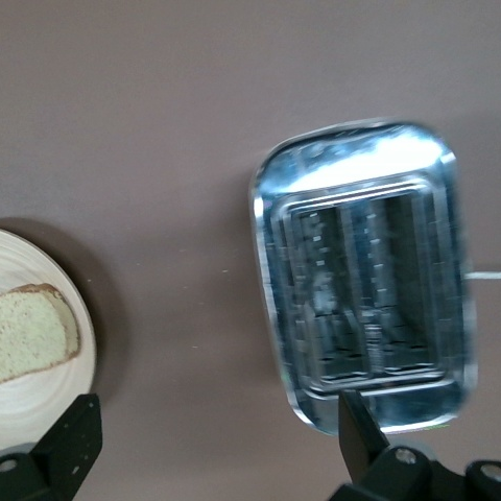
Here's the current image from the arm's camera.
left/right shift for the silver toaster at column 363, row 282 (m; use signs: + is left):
-0.103
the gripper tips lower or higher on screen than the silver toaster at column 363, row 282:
lower
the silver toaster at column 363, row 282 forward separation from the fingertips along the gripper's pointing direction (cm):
15.1
